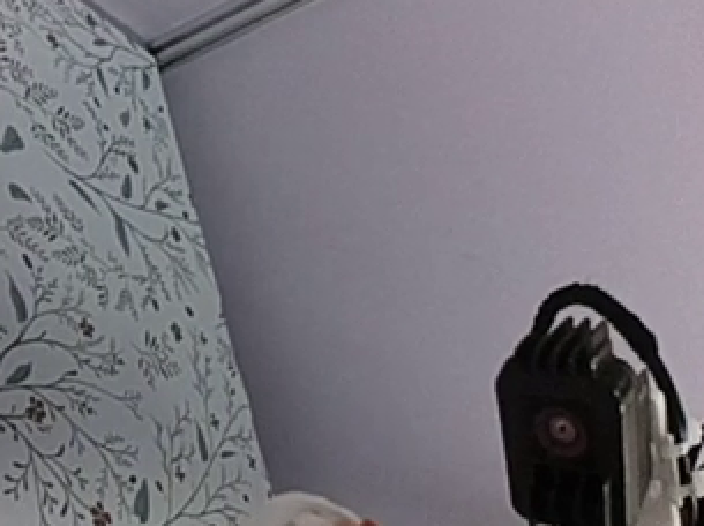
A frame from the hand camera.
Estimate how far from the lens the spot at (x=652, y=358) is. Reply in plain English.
The spot at (x=652, y=358) is at a depth of 196 millimeters.

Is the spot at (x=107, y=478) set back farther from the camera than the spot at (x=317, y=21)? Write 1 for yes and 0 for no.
0

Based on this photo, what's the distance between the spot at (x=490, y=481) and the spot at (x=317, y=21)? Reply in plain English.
The spot at (x=317, y=21) lies at a distance from the spot at (x=490, y=481) of about 500 millimeters.

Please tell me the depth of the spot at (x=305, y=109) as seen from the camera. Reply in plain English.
The spot at (x=305, y=109) is at a depth of 806 millimeters.

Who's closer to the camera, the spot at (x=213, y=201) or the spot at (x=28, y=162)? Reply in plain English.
Checking the spot at (x=213, y=201) against the spot at (x=28, y=162), the one with less depth is the spot at (x=28, y=162).

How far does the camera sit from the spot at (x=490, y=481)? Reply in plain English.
Looking through the camera, the spot at (x=490, y=481) is about 694 millimeters away.

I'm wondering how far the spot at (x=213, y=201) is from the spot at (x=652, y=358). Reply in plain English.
Taking depth into account, the spot at (x=652, y=358) and the spot at (x=213, y=201) are 665 millimeters apart.

